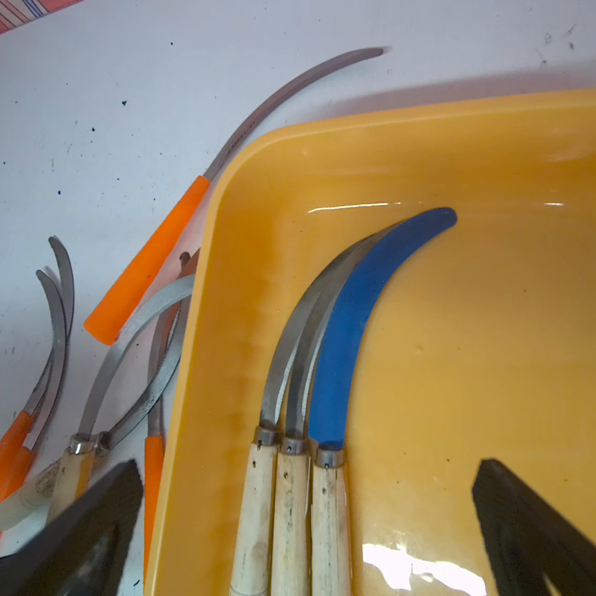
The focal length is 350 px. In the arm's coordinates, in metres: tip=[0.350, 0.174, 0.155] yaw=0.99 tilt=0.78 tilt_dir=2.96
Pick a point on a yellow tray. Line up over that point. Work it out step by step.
Yellow tray: at (588, 111)
Spot straight below the gripper: (392, 421)
Error right in the image ~ 0.103 m
Error up in the image ~ 0.133 m
Image right, in the arm's axes = (cos(yaw), sin(yaw)) = (cos(0.99), sin(0.99)) = (0.549, 0.836)
Image up, in the arm's axes = (-sin(yaw), cos(yaw)) = (-0.836, 0.549)
Move = error right * image right + error up * image up = 0.103 * (0.549, 0.836) + 0.133 * (-0.836, 0.549) = (-0.055, 0.159) m
Target = tip + move = (0.350, 0.174) + (-0.055, 0.159) = (0.295, 0.333) m
Distance to move = sqrt((-0.055)**2 + 0.159**2) = 0.168 m
Lined up before moving (within 0.02 m)? 0.168 >= 0.02, so no
